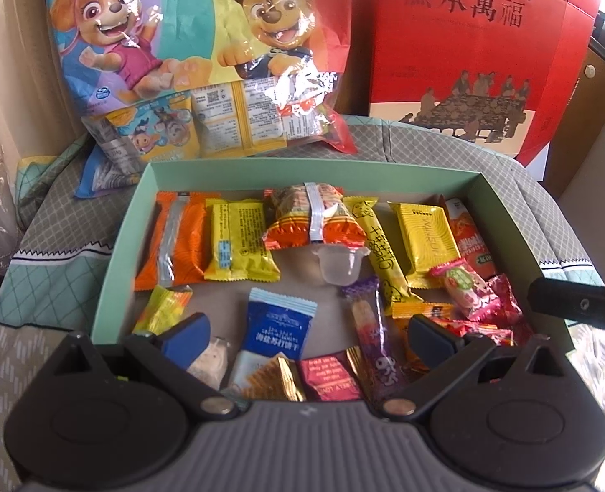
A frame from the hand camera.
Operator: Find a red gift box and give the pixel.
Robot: (463, 56)
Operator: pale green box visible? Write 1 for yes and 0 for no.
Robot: 1
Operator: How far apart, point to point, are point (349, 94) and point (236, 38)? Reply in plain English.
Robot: Somewhere around 19.7 cm.
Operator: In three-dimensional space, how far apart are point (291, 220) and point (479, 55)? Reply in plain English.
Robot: That's roughly 39.5 cm.
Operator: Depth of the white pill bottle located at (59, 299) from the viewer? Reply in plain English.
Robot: I don't see a white pill bottle.
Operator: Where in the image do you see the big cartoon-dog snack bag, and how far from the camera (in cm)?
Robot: (204, 77), 28.1 cm
